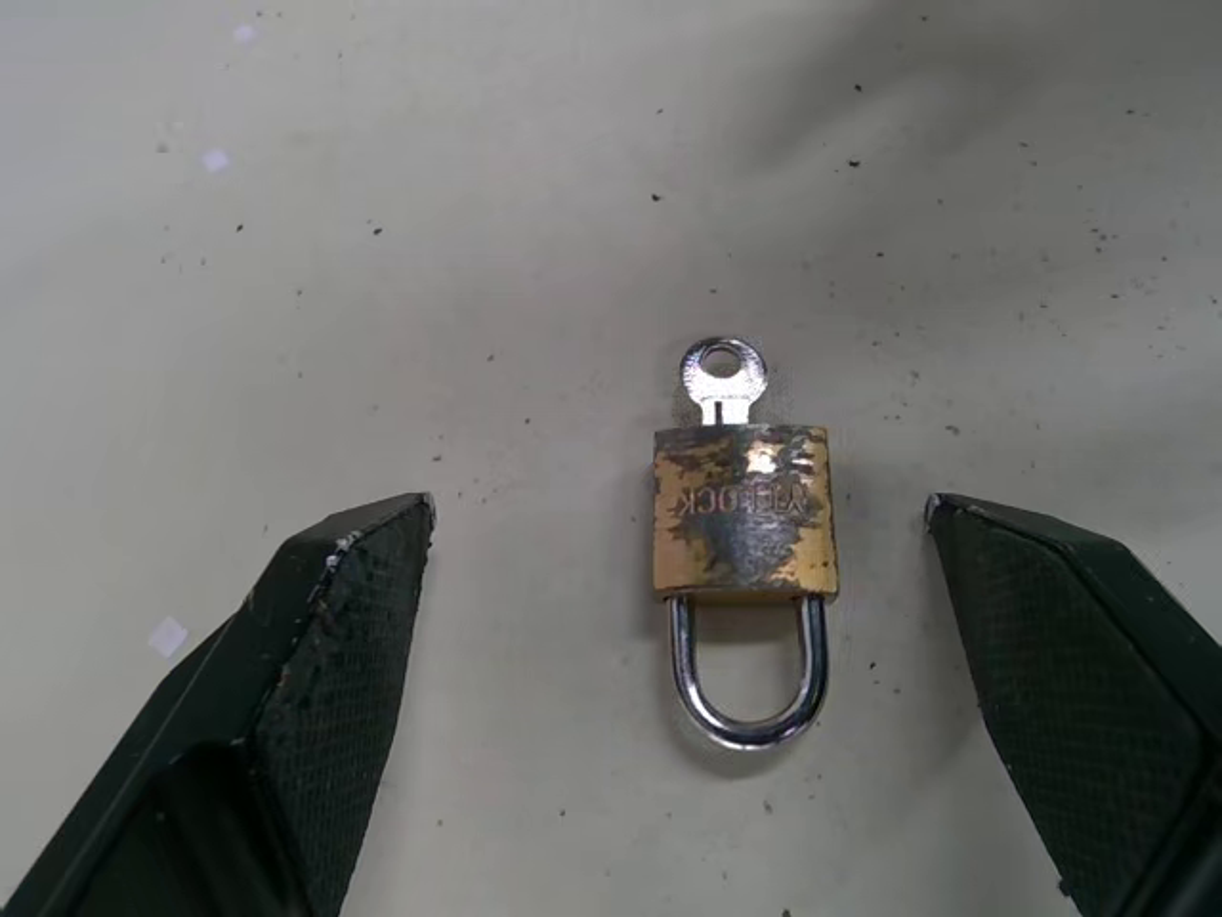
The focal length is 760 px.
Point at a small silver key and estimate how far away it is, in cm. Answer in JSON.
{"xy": [722, 381], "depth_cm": 11.1}
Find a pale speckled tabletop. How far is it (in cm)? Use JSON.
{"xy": [382, 232], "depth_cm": 13.6}
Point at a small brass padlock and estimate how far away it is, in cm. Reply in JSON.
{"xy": [745, 511], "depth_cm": 9.4}
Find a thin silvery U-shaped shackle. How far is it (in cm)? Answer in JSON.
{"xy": [814, 660], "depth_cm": 9.3}
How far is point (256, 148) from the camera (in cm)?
14.8
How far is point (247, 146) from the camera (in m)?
0.148
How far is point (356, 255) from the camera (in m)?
0.135
